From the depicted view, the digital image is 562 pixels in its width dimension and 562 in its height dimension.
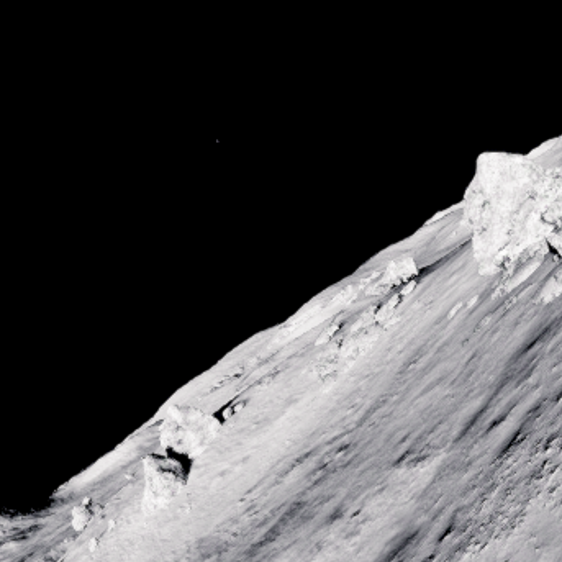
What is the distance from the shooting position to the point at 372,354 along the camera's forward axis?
23.1 meters

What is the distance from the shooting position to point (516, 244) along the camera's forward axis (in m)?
14.8

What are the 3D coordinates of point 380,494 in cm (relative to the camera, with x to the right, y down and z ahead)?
(196, 417, 963)

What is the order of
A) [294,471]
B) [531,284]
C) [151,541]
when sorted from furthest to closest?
[151,541] > [294,471] > [531,284]

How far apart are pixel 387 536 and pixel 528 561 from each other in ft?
13.4

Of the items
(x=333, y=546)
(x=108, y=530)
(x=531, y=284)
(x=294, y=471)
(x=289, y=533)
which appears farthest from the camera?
(x=108, y=530)

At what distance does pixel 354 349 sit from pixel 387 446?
13.5 m

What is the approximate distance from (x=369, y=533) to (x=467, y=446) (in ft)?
8.20

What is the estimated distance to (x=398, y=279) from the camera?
44.3 metres

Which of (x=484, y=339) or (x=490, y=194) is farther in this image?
(x=490, y=194)

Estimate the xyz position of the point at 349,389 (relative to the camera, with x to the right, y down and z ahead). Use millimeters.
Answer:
(3009, 4716, 21826)

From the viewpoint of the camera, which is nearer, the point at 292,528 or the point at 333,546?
the point at 333,546

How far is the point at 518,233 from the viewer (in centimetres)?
1491

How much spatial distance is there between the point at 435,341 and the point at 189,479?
17.8 metres

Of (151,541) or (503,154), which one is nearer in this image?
(503,154)

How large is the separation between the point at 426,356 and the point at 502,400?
8214 mm

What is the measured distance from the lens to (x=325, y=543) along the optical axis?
10.2 meters

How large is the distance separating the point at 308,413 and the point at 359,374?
3.72 m

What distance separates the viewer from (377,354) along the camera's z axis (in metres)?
22.3

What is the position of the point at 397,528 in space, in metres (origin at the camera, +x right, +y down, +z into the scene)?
(1.90, 4.03, 7.94)

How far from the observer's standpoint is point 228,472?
2579 cm

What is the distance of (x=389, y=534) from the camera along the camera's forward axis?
802cm
